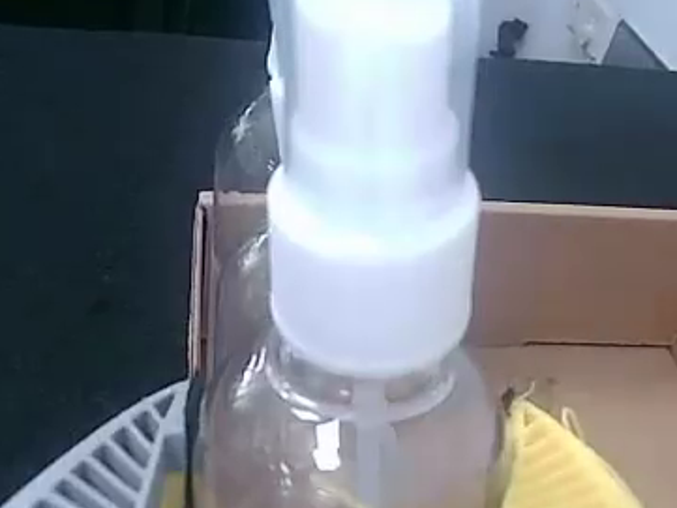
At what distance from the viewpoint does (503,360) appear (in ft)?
0.883

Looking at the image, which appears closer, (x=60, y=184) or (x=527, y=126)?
(x=60, y=184)

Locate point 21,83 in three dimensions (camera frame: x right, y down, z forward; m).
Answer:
(-0.134, -0.072, 0.355)

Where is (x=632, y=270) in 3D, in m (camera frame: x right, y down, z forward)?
(0.087, 0.005, 0.257)

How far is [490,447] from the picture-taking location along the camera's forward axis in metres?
0.111

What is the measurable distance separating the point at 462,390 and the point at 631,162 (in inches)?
12.36

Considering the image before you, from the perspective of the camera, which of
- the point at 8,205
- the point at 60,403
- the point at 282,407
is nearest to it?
the point at 282,407

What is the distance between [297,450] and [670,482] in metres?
0.175

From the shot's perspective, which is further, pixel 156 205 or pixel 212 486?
pixel 156 205

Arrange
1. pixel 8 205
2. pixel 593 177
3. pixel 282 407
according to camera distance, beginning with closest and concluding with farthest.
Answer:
pixel 282 407 < pixel 8 205 < pixel 593 177

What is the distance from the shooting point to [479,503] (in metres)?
0.109

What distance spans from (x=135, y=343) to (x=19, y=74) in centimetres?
16.7

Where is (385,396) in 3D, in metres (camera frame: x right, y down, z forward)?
(0.006, 0.017, 0.104)

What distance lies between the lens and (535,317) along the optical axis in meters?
0.267

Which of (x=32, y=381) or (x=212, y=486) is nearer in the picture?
(x=212, y=486)

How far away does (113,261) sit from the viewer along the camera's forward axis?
0.919 ft

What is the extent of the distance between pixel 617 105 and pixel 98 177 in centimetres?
26.4

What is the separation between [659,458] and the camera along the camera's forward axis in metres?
0.252

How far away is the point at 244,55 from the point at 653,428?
0.832 ft

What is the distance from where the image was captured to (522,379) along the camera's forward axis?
26.5cm

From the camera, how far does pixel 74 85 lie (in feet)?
1.185

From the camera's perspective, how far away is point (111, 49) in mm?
391

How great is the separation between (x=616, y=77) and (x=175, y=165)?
0.830 feet
